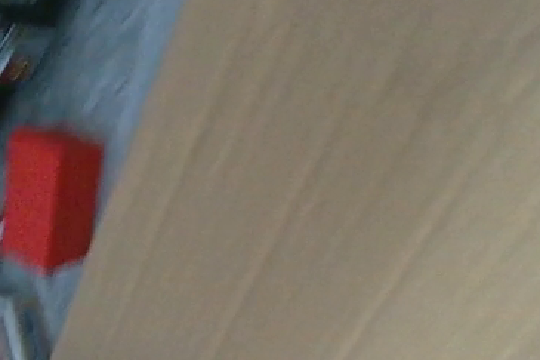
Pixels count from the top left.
Question: Need the red block's length. Report lengths in millimeters. A rough figure will do. Return JSON.
Answer: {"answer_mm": 63}

Question: Let's figure out how wide the red block is. Report lengths in millimeters. A rough figure will do. Return JSON.
Answer: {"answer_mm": 39}

